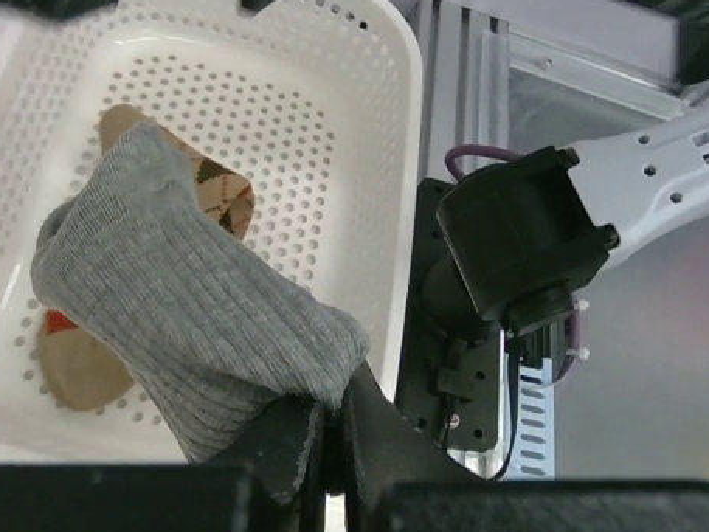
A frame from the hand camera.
- more remote of point (365, 155) and point (210, 255): Point (365, 155)
- true distance point (325, 399) to point (210, 255): 3.8 centimeters
- extra depth of point (411, 114) over point (325, 399): 28.4 centimeters
- point (152, 335)-point (329, 96) closer to camera: Point (152, 335)
